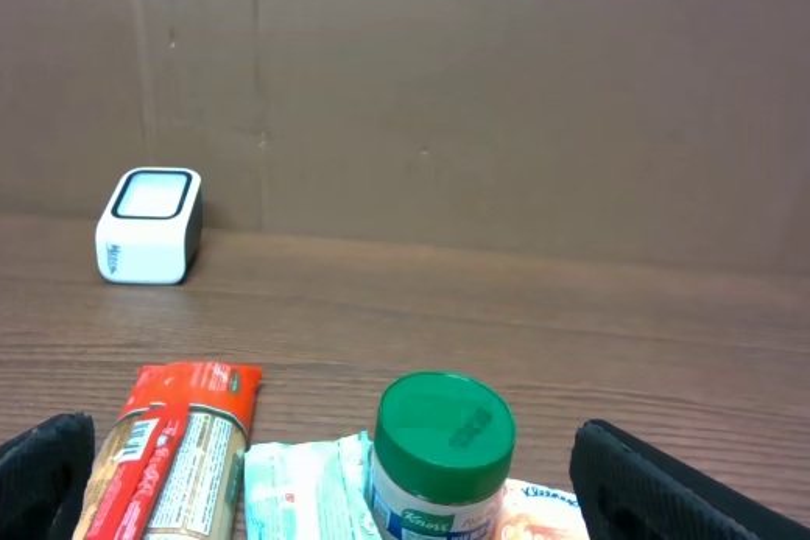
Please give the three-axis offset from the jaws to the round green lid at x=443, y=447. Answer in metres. Right: 0.05 metres, then down: 0.10 metres, then forward: 0.10 metres.
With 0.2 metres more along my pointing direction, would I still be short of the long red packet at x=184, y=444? No.
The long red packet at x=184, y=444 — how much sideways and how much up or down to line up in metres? Left: 0.08 metres, then down: 0.14 metres.
